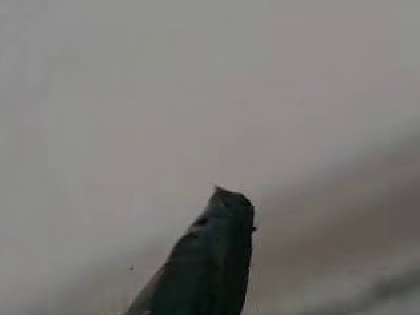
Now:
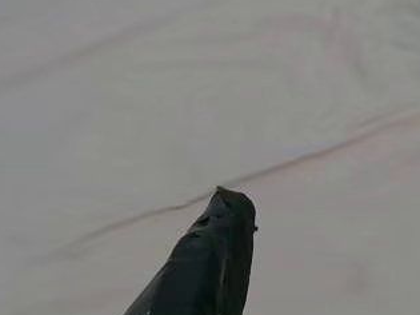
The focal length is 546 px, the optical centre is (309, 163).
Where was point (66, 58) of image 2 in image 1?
out of view
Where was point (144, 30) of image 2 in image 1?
out of view
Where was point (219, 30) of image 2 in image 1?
out of view
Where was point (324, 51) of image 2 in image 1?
out of view
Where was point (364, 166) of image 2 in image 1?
out of view
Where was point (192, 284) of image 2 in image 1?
on the gripper
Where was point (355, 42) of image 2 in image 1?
out of view
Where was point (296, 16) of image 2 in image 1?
out of view
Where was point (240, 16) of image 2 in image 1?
out of view
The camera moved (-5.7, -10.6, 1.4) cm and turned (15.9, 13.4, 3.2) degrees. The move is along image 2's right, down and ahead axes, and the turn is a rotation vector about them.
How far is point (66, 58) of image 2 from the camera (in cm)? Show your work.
Same point in image 1: out of view, so can't triangulate
Estimated depth ~ 60.0 cm
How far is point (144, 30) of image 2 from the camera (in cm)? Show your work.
Same point in image 1: out of view, so can't triangulate
Estimated depth ~ 62.1 cm
